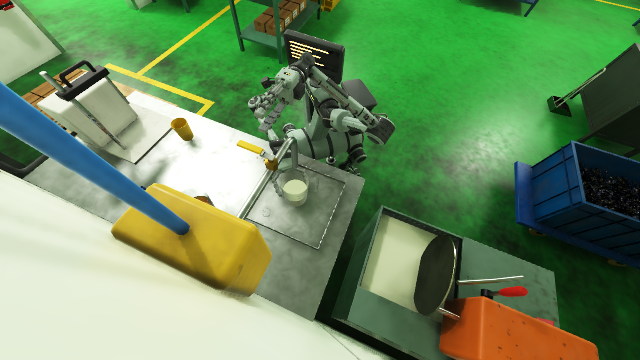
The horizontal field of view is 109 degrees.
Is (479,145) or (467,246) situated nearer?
(467,246)

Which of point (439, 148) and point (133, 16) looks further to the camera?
point (133, 16)

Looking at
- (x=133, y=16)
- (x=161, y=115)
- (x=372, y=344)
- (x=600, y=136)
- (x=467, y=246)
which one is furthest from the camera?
(x=133, y=16)

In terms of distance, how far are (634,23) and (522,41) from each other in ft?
8.096

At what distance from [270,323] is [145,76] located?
131.44 inches

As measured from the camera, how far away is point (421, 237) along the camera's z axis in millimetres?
1188

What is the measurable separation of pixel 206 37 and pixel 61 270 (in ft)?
12.512

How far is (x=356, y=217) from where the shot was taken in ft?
6.316

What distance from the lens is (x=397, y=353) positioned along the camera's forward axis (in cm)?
148.0

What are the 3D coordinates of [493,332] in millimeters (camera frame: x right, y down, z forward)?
(544, 478, 719)

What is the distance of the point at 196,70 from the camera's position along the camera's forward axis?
8.915 ft

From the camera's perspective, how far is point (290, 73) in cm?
61.5

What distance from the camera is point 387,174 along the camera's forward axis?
215.7cm

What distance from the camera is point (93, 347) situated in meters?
0.050

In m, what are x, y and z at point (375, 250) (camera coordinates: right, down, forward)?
(0.276, 0.351, 1.140)

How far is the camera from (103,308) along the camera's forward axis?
0.238 feet

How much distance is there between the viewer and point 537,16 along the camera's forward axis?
12.984 feet

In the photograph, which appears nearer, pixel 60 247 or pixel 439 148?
pixel 60 247

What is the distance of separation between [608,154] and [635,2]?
19.556 ft

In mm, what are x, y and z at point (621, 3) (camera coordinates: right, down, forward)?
(5852, -3426, 4452)

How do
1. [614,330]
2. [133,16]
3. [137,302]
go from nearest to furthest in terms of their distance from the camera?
1. [137,302]
2. [614,330]
3. [133,16]

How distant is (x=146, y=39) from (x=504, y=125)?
4489 millimetres

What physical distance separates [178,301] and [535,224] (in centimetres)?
243.0
